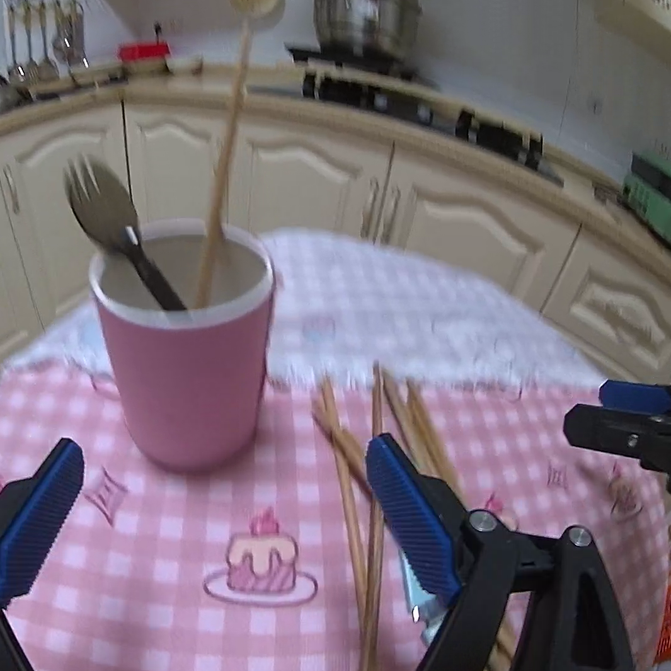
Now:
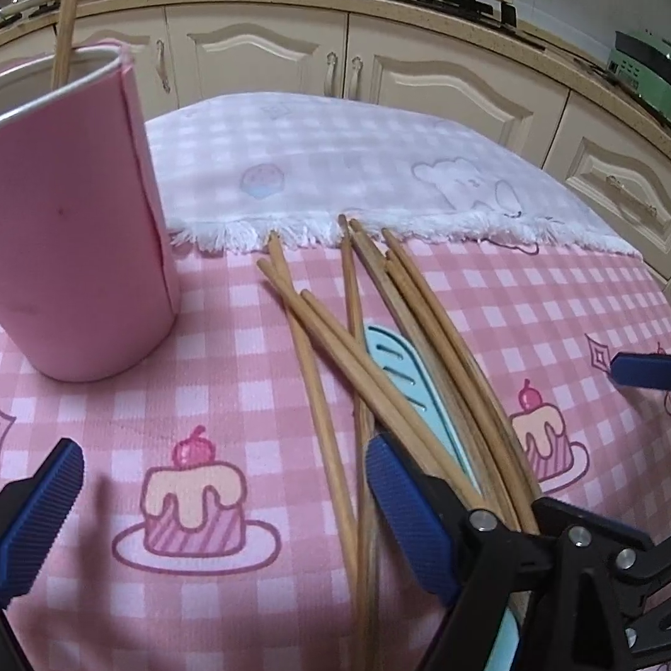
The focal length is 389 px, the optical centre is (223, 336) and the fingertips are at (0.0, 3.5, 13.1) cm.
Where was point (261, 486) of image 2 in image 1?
[307, 551]
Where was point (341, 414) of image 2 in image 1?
[362, 509]
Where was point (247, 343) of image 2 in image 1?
[304, 456]
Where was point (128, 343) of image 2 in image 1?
[227, 449]
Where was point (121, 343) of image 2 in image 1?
[223, 448]
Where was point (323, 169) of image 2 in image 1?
[364, 322]
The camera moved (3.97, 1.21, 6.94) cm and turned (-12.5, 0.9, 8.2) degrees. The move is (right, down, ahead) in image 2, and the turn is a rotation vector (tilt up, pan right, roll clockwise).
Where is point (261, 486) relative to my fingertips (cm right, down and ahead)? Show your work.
Same point in image 1: (307, 551)
Lens distortion: too large to triangulate
Estimated depth ≈ 12.3 cm
Right of the camera ≈ 1.3 cm
Down from the camera ≈ 5.0 cm
From the fingertips = (right, down, depth) − fingertips = (1.3, 5.0, 12.3) − (0.0, 3.5, 13.1) = (1.3, 1.5, -0.8) cm
Between the fingers? maybe
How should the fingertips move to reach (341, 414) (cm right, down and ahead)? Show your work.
Same point in image 1: (362, 509)
Lens distortion: too large to triangulate
Estimated depth ≈ 13.6 cm
Right of the camera ≈ 4.3 cm
Down from the camera ≈ 2.8 cm
From the fingertips = (right, down, depth) − fingertips = (4.3, 2.8, 13.6) − (0.0, 3.5, 13.1) = (4.3, -0.7, 0.5) cm
Between the fingers? maybe
